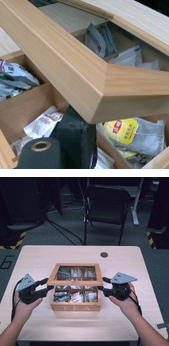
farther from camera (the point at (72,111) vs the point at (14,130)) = point at (14,130)
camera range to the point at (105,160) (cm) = 19.4
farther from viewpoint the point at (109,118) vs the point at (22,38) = point at (22,38)
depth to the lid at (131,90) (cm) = 8.1
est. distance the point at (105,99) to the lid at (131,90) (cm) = 1.4
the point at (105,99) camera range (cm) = 7.2
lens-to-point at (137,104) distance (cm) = 8.4
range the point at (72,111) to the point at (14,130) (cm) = 20.4
